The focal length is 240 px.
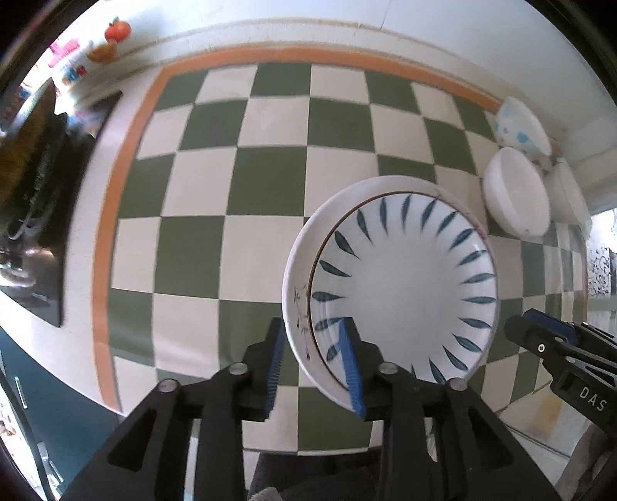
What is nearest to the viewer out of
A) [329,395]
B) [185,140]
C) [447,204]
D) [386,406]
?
[386,406]

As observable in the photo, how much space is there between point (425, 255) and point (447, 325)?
0.069 metres

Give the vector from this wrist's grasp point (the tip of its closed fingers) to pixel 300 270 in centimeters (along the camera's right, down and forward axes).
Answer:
(-0.7, -2.8, 3.3)

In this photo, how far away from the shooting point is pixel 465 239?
0.608ft

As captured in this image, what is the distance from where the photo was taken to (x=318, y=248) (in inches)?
6.54

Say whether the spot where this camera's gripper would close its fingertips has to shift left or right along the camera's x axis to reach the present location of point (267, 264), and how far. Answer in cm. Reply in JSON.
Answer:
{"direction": "left", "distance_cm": 3.8}

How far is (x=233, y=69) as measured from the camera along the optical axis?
23.9 cm

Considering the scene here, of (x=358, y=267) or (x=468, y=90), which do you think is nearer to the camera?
(x=358, y=267)

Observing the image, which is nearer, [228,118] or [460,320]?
[460,320]

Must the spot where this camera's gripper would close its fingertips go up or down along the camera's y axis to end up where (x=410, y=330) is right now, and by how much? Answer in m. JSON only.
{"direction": "down", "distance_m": 0.026}

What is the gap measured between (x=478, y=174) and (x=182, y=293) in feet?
1.231

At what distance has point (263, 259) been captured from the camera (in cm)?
20.8

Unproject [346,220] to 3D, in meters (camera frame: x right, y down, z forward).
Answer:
(0.027, -0.030, 0.172)

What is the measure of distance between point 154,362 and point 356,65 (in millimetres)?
455

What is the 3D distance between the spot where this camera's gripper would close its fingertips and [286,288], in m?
0.040

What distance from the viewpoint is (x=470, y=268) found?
0.615ft

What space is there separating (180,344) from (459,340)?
26.4cm

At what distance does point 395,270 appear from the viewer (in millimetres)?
194

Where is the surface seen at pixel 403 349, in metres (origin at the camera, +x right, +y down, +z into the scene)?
(0.080, 0.076, 0.182)

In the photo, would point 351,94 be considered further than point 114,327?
Yes

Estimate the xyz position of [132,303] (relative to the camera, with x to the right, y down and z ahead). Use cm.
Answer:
(-18.7, 4.4, 19.4)

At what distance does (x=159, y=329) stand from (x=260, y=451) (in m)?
0.161

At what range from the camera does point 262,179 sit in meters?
0.218

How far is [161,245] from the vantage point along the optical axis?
0.669 ft

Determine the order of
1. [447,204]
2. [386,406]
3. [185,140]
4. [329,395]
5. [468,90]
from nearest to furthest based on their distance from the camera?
1. [386,406]
2. [329,395]
3. [447,204]
4. [185,140]
5. [468,90]

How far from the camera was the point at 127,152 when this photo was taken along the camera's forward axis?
215mm

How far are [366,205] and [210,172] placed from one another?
0.160 meters
